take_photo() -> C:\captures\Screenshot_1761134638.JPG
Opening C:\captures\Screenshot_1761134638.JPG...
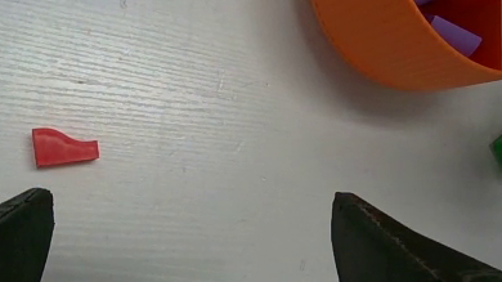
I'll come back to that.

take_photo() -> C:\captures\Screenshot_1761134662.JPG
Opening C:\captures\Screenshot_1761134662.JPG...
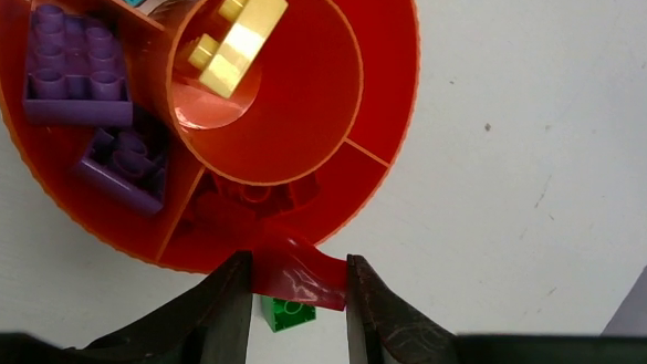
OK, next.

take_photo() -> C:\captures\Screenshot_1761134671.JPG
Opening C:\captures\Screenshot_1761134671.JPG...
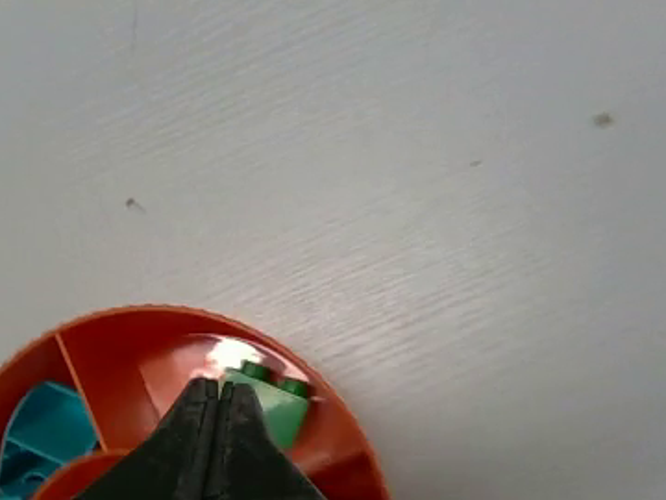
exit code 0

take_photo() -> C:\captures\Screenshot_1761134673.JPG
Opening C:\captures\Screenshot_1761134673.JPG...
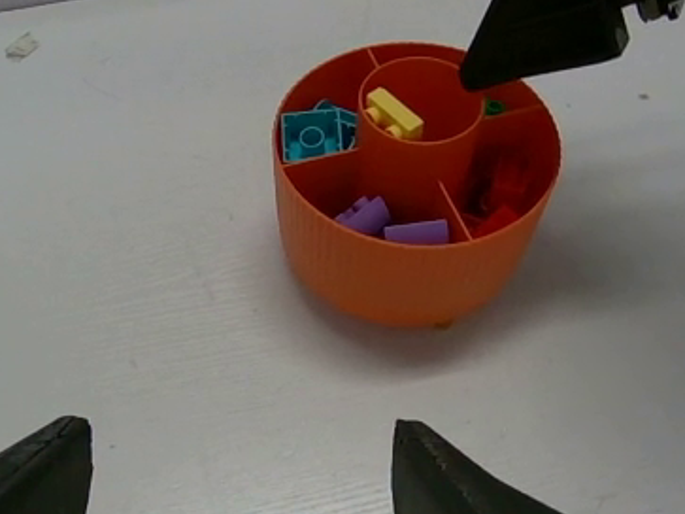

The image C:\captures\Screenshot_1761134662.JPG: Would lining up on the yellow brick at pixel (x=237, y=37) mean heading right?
No
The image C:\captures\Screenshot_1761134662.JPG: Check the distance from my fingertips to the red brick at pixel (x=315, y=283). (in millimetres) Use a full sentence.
The red brick at pixel (x=315, y=283) lies roughly 12mm from the fingertips.
